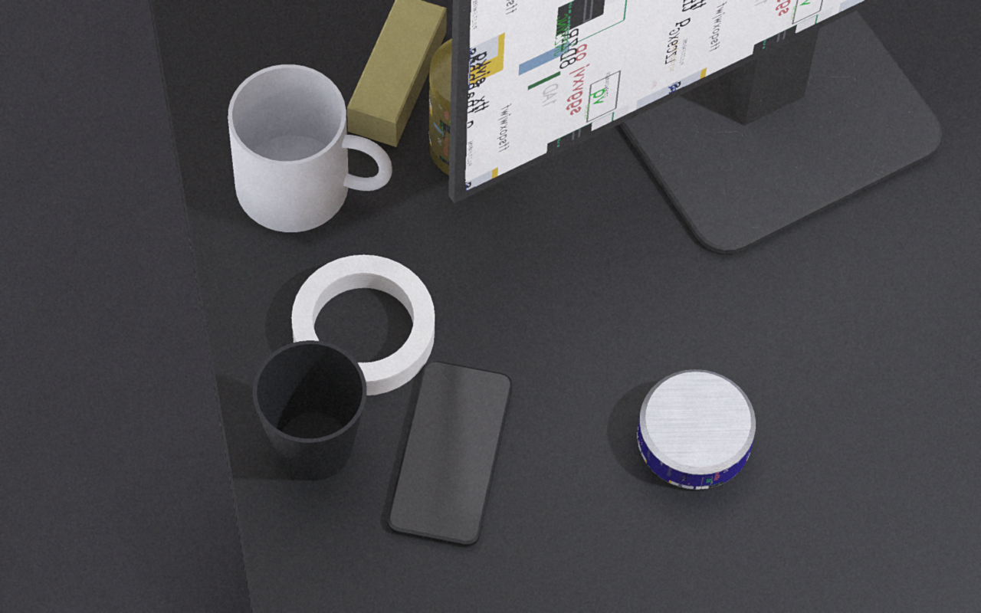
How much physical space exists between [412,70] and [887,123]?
1.224 ft

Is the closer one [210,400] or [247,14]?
[247,14]

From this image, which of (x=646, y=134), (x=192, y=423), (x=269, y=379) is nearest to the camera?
(x=269, y=379)

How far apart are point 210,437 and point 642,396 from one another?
0.847m

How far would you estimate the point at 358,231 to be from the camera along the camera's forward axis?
2236 millimetres

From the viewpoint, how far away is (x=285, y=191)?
2.179m

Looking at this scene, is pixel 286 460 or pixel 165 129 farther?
pixel 165 129

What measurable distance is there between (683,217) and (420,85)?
232 millimetres

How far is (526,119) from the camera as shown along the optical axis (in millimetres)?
2053

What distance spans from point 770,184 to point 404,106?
28.9 cm

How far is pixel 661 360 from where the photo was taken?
219.0 centimetres

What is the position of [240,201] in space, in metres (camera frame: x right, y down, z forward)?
(-0.192, -0.081, 2.240)

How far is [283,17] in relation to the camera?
2326 millimetres

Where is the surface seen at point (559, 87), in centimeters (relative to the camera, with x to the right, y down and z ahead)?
(4.8, -15.3, 204.0)

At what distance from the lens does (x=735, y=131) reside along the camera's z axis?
89.53 inches

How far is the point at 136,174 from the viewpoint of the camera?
3063 mm

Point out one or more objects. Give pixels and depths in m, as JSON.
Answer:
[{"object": "mug", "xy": [294, 131], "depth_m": 2.265}]

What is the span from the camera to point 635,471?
214.7 centimetres
